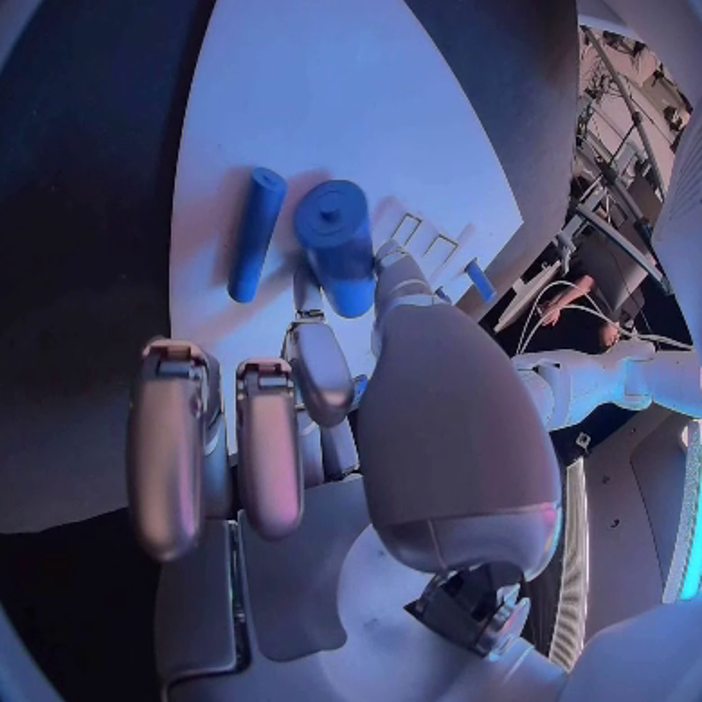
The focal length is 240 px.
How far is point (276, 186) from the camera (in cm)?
8.0
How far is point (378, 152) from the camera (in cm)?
10.8
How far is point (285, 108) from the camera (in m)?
0.072
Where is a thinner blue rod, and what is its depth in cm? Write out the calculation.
Position in the image: (256, 231)
Edge pixels: (241, 303), (271, 169)
Span in the image = sqrt((271 - 241)^2 + (303 - 169)^2) = 137 px
Real span: about 5.0 cm
Depth = focal length * real span / span in the image = 240 * 5.0 / 137 = 8.8 cm
